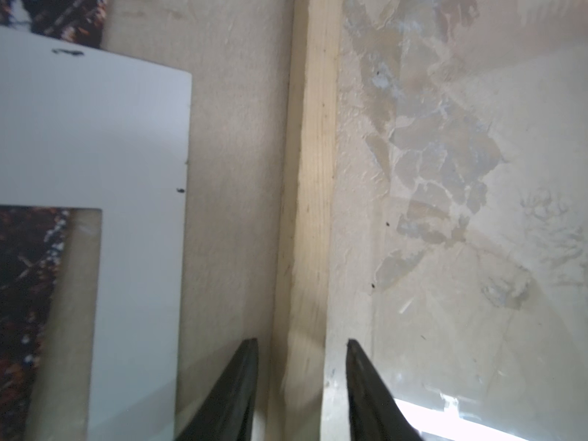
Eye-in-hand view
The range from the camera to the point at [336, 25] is 10.1 centimetres.
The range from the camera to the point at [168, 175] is 9.0 centimetres.
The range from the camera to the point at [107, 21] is 8.4 centimetres.
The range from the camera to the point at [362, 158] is 11.7 centimetres.
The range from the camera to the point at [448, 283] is 13.2 centimetres.
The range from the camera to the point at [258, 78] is 10.1 centimetres.
